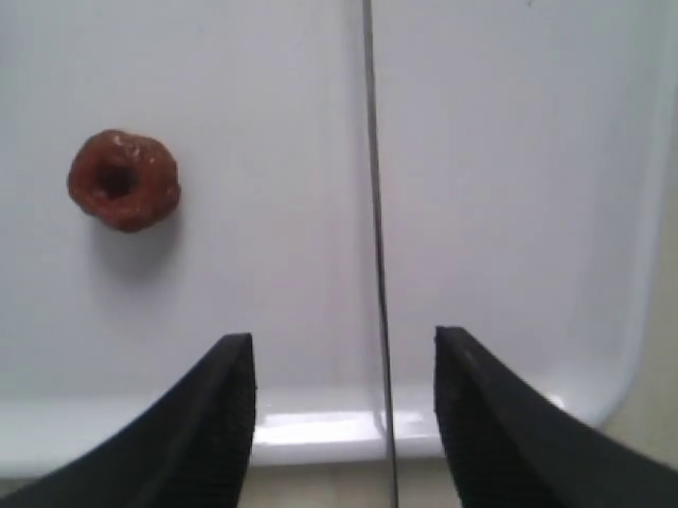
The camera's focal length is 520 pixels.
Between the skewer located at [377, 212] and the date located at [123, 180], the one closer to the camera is the date.
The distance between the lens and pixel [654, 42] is 14.7cm.
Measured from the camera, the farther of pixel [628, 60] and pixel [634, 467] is pixel [628, 60].
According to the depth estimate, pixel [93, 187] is 12.3cm from the camera.
